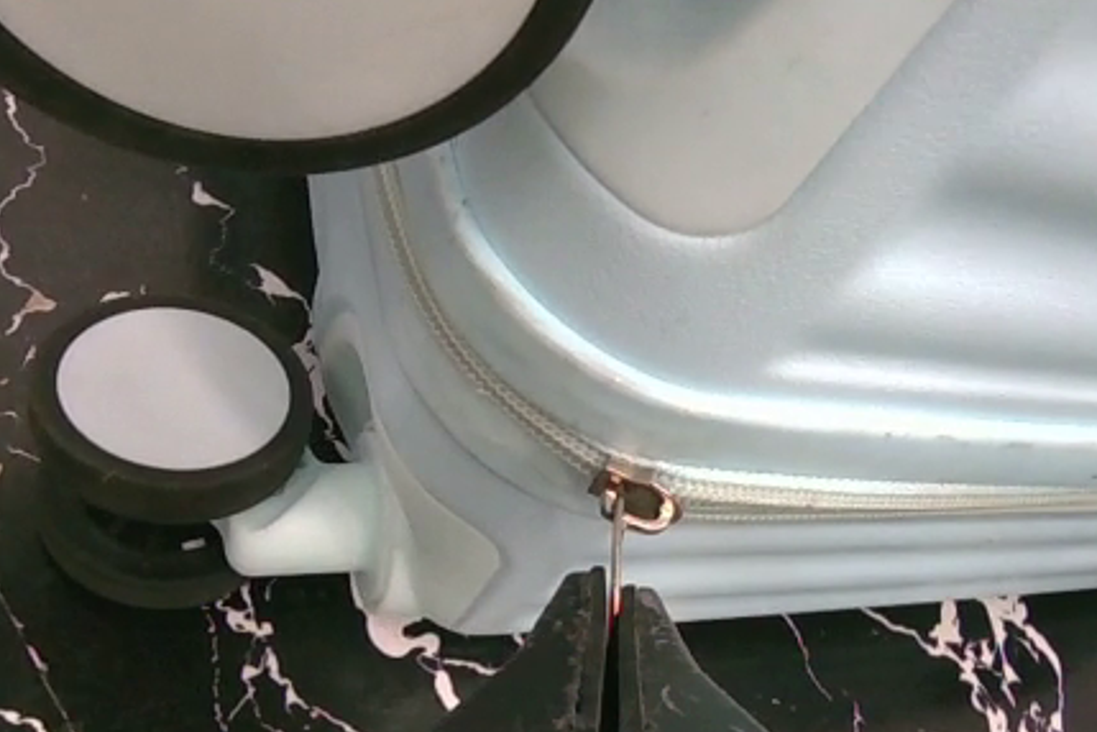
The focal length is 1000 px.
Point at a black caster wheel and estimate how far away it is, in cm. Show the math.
Pixel: (172, 410)
Edge pixels: (171, 300), (171, 523)
Size in pixels = 523 − 300 = 223 px
Real size ≈ 4.9 cm
Depth = focal length × real size / size in pixels = 1000 × 4.9 / 223 = 22.0 cm
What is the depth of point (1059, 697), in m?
0.344
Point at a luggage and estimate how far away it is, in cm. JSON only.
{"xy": [955, 229], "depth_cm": 14.1}
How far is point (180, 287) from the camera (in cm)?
27.1
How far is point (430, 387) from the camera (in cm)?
18.5
